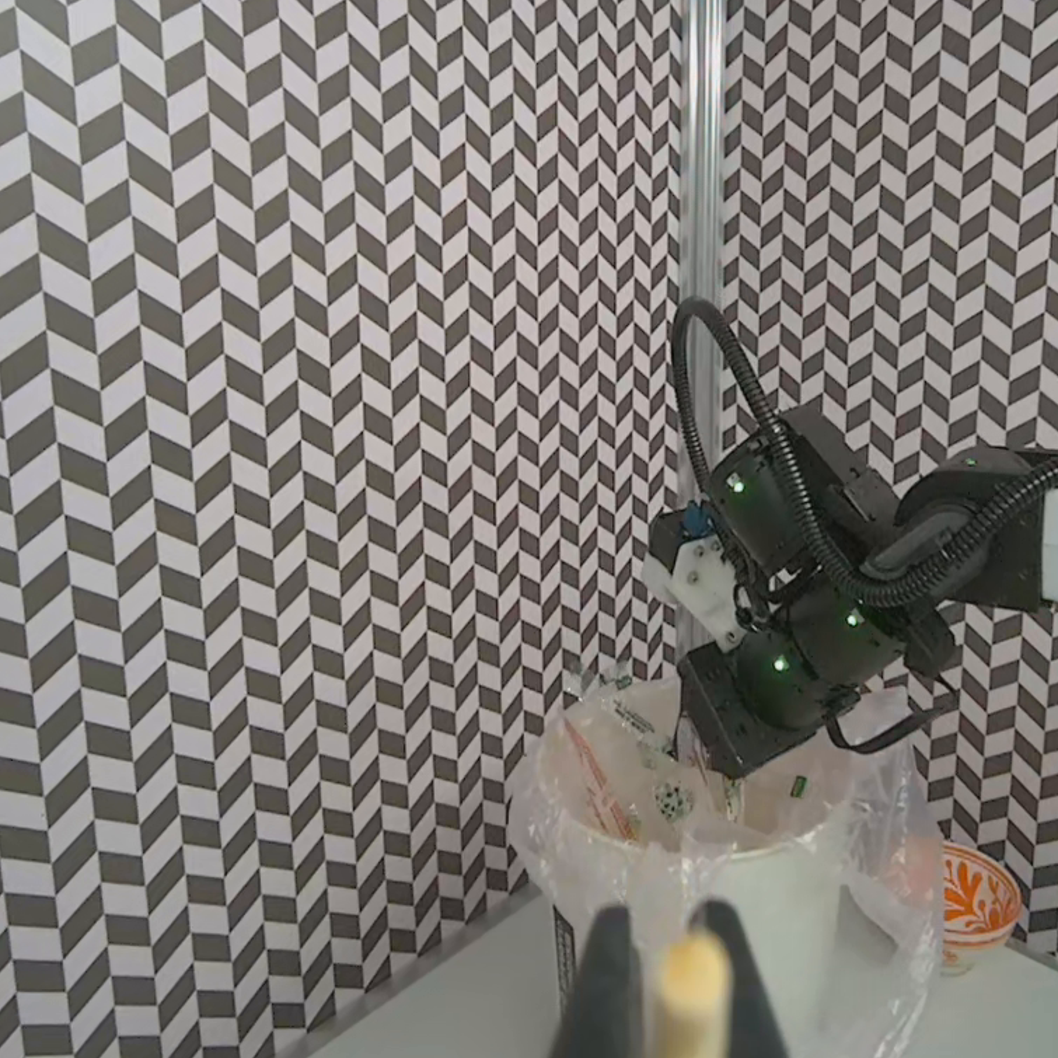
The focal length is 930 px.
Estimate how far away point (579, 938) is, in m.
0.512
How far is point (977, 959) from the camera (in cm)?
73.5
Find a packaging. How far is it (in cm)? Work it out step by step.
Location: (810, 842)
Endpoints: (509, 817), (940, 937)
Span in pixels = sqrt((940 - 509)**2 + (937 - 817)**2) = 447 px
Physical span ~ 23.8 cm
Depth = focal length * physical span / span in pixels = 930 * 23.8 / 447 = 49.5 cm
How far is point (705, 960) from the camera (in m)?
0.084
